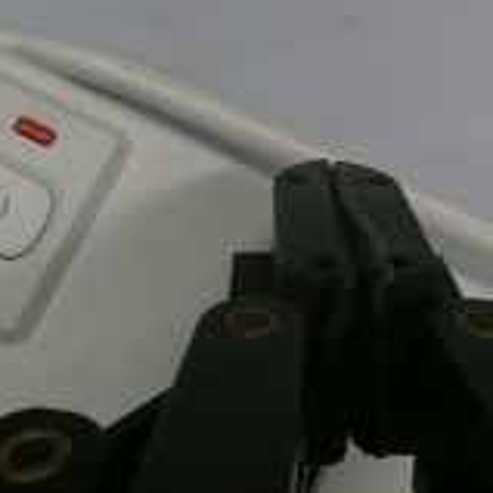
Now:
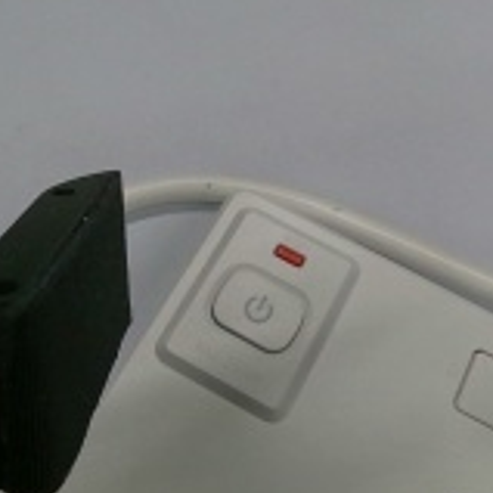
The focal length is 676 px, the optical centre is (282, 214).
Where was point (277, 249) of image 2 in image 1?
[18, 124]
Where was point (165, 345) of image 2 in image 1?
out of view
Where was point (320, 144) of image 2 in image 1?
out of view
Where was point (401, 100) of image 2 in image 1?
out of view
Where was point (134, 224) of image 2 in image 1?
out of view
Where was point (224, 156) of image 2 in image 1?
out of view
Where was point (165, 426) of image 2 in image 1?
out of view
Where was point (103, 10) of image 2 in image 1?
out of view
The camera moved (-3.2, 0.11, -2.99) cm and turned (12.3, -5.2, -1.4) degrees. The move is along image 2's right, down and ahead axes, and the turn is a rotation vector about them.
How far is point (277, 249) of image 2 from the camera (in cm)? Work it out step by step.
Same point in image 1: (18, 124)
Lens distortion: small
Corrected for the turn = (18, 124) rotated by (-12.3, 5.2, 1.4) degrees = (88, 265)
Parallax in x = 88 - 277 = -189 px
Pixels from centre = 88 - 282 = -194 px
Depth = (focal length * move right - pixels from centre * move ahead) / parallax = (676 * (-3.2) - (-194) * (-2.99)) / (-189) = (-2163.2 - 580.06) / (-189) = -2743.26 / (-189) = 14.5 cm
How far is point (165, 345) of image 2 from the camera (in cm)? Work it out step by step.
Same point in image 1: out of view, so can't triangulate
Depth: about 13.5 cm
